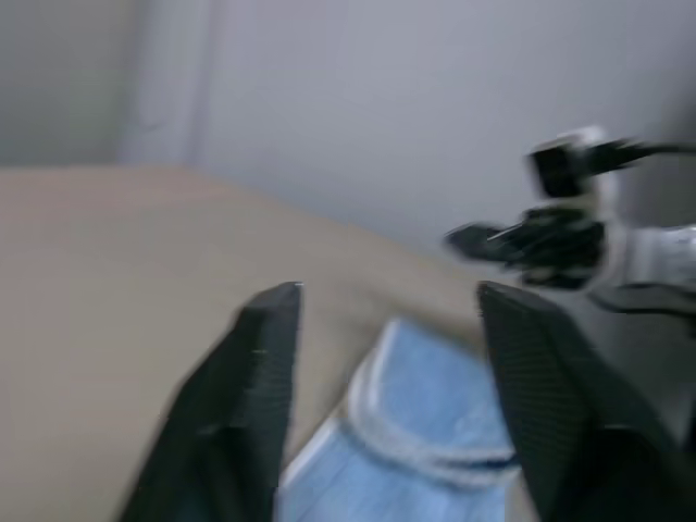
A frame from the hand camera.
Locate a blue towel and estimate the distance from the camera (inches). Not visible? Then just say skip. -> (x=424, y=436), 10.7 in
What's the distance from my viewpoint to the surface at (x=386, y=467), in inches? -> 9.6
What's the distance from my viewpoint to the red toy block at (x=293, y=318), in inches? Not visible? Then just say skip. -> skip
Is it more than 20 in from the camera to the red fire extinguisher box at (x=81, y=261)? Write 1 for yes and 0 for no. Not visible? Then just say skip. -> skip
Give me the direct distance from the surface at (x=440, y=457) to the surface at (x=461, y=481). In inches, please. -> 0.7
